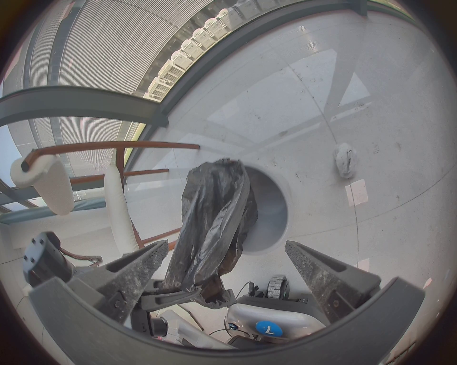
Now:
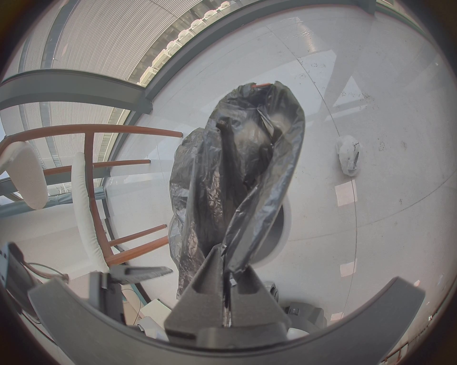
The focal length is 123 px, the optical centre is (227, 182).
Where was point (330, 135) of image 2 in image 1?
[328, 143]
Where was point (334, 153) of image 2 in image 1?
[332, 158]
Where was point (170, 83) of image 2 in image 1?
[183, 98]
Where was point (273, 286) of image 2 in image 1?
[284, 278]
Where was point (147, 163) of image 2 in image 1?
[166, 172]
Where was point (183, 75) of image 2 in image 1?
[196, 92]
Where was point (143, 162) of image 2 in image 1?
[161, 171]
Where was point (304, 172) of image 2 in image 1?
[307, 176]
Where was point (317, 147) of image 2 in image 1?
[317, 154]
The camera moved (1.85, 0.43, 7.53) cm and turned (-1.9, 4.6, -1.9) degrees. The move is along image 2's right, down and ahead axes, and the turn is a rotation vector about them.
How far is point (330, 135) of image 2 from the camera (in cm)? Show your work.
Same point in image 1: (328, 143)
Lens distortion: too large to triangulate
Depth by eye ≈ 27.9 cm
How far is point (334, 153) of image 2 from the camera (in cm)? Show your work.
Same point in image 1: (332, 158)
Lens distortion: too large to triangulate
Depth by eye ≈ 28.2 cm
